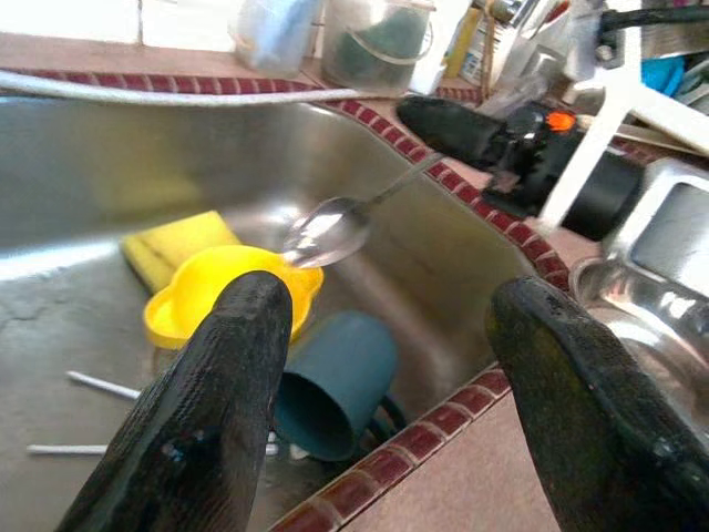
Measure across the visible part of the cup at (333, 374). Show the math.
Actual span ~ 10.0 cm
Edge pixels: (327, 319), (344, 459)
Apparent span = sqrt((344 - 327)**2 + (459 - 319)**2) = 141 px
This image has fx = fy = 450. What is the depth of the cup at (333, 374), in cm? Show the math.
Depth = focal length * actual span / apparent span = 450 * 10.0 / 141 = 31.9 cm
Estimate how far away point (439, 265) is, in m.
0.410
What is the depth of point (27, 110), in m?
0.287
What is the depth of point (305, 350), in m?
0.313
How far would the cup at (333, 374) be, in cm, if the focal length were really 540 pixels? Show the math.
Depth = focal length * actual span / apparent span = 540 * 10.0 / 141 = 38.3 cm
